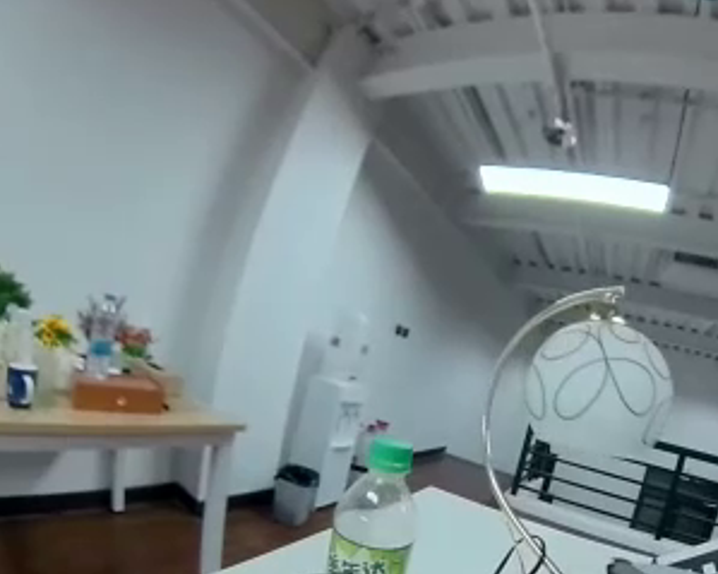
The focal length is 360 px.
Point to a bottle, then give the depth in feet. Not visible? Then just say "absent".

(x=366, y=534), 0.7 feet

